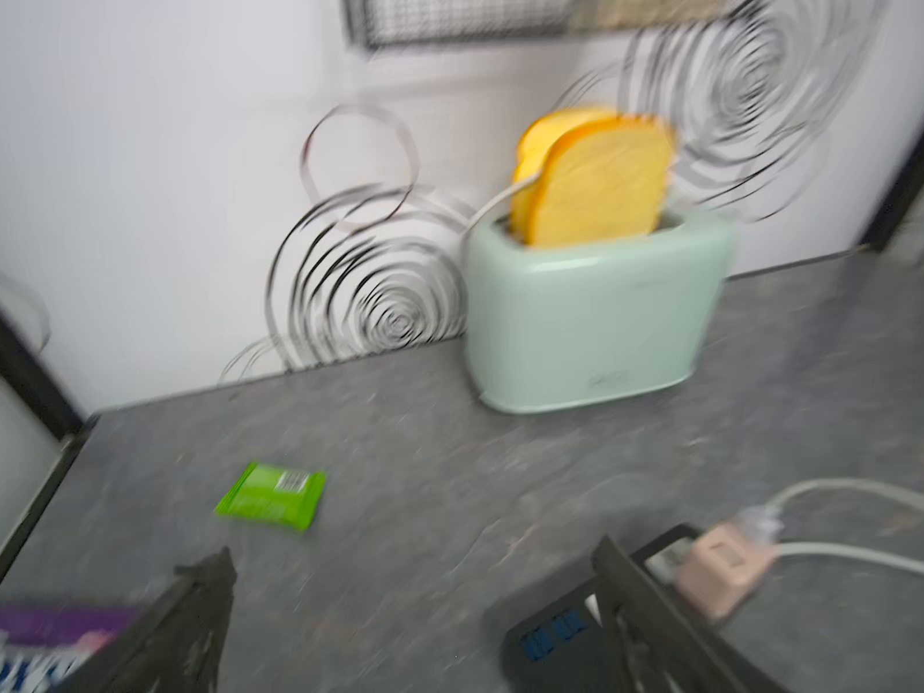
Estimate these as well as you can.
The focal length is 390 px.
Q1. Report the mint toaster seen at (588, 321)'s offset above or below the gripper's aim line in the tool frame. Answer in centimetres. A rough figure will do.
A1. down: 4

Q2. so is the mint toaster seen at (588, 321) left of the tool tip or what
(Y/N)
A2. N

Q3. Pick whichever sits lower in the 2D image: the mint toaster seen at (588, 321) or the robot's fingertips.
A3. the robot's fingertips

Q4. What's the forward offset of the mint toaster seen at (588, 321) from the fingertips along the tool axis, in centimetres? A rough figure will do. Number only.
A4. 24

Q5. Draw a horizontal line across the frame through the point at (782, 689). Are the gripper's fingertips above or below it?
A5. above

